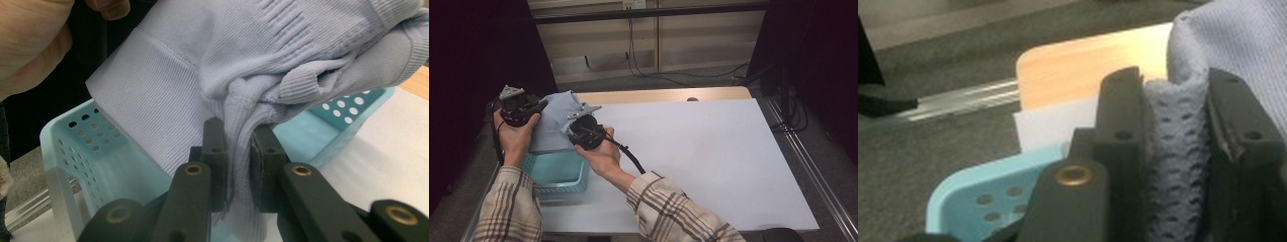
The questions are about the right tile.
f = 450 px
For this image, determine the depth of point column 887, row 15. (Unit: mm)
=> The camera is 1568 millimeters from point column 887, row 15.
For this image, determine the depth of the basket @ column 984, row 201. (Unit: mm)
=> The camera is 236 millimeters from the basket @ column 984, row 201.
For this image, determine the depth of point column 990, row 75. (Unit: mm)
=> The camera is 1343 millimeters from point column 990, row 75.
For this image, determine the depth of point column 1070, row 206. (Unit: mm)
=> The camera is 66 millimeters from point column 1070, row 206.
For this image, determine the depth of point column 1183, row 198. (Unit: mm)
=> The camera is 93 millimeters from point column 1183, row 198.
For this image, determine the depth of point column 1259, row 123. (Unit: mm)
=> The camera is 81 millimeters from point column 1259, row 123.
